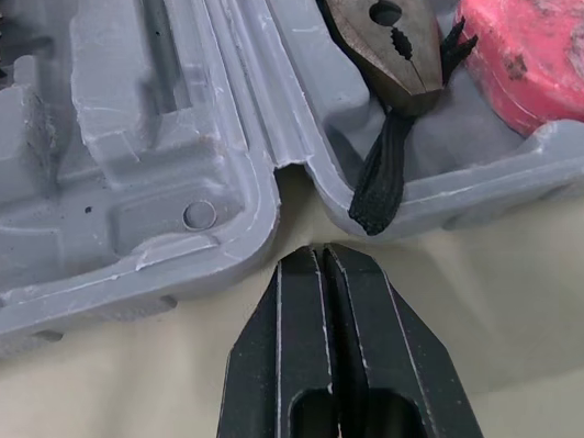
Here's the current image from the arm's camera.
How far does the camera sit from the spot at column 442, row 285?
10.0 centimeters.
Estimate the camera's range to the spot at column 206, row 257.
8.4 centimeters.
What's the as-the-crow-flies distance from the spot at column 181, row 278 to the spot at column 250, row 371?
2.9 centimeters.
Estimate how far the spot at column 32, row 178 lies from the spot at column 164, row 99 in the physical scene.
3.7 centimeters.
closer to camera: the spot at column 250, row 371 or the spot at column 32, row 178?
The spot at column 250, row 371.
